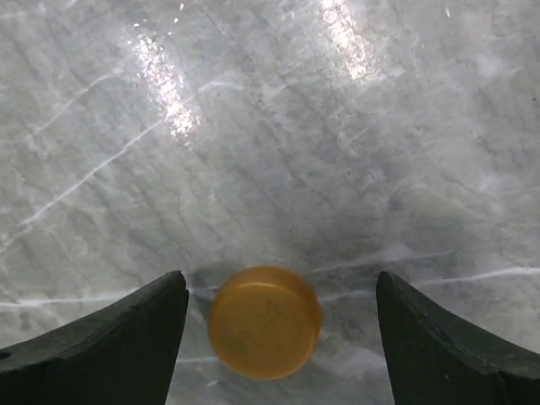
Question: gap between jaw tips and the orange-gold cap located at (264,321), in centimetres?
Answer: 1.4

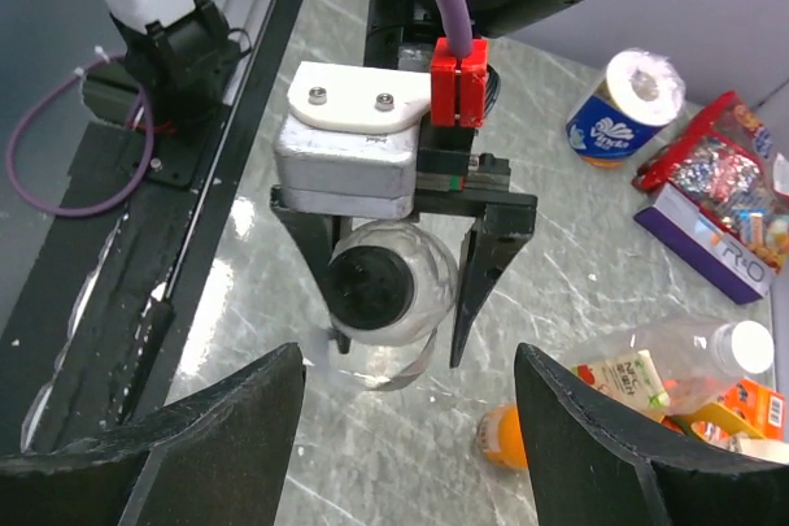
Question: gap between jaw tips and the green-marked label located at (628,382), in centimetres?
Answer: 36.8

